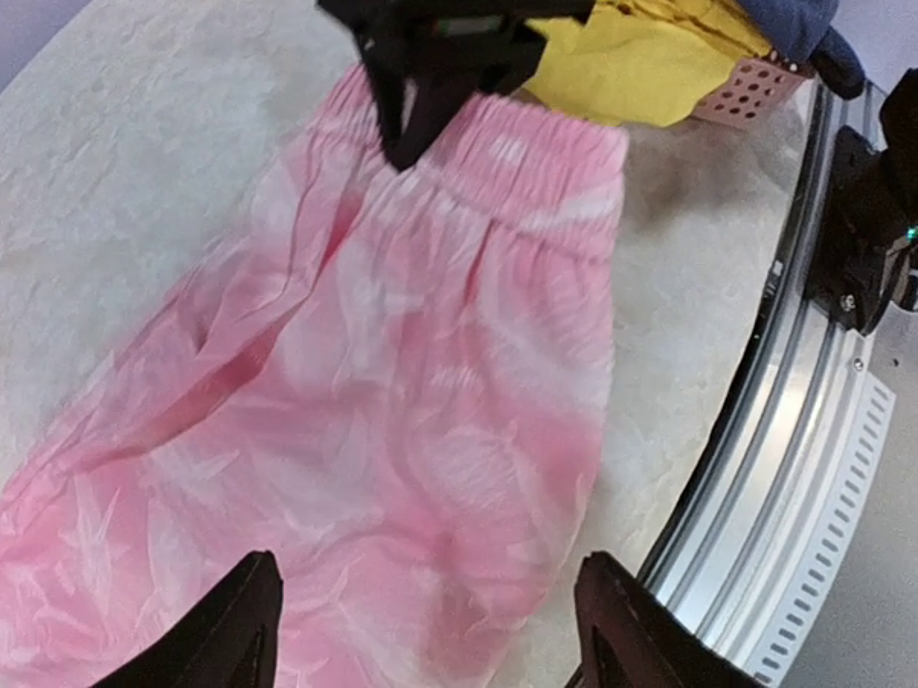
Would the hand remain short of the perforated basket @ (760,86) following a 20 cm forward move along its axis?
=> yes
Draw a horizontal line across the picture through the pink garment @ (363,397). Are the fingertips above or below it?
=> below
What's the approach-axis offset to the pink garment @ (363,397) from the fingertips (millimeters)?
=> 158 mm
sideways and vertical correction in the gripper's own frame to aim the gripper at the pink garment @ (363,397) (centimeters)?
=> 3.3 cm left and 6.2 cm down
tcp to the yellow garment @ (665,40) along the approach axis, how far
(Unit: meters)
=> 0.237 m
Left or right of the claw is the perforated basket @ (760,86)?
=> right
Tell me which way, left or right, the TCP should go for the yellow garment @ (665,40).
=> right
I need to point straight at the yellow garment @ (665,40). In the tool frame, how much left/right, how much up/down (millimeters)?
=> 139 mm right and 126 mm up
